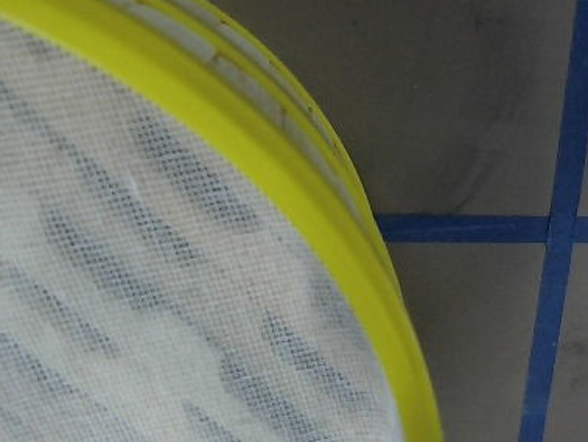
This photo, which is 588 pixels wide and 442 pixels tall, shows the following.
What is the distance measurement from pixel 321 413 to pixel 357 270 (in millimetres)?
69

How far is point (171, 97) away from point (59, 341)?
9.4cm

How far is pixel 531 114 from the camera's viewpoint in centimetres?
23.0

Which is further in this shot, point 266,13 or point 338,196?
point 266,13

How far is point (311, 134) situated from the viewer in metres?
0.128

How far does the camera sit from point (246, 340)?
0.171 metres

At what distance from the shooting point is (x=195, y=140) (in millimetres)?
158

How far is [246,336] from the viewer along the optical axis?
0.171 metres

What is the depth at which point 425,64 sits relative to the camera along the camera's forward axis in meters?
0.225

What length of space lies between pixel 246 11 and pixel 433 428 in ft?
0.464

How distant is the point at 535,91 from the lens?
227mm

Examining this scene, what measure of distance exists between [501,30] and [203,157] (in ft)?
0.374

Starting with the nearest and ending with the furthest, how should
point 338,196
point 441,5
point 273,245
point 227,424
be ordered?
point 338,196, point 273,245, point 227,424, point 441,5

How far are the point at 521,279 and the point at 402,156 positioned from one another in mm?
64

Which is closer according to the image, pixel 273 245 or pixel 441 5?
pixel 273 245

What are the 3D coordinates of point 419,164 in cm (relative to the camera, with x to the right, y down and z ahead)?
(4.1, -1.9, 23.5)

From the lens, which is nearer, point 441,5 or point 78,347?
point 78,347

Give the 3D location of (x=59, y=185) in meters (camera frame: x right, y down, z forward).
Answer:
(-0.055, -0.008, 0.178)

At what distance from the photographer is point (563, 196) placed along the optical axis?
23.9cm

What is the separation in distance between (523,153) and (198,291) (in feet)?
0.407

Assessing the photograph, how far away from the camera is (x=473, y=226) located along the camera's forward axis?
0.242 metres

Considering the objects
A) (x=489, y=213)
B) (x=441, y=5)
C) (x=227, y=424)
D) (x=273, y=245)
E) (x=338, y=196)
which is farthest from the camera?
(x=489, y=213)

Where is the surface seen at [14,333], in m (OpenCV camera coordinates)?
(-0.067, 0.027, 0.182)
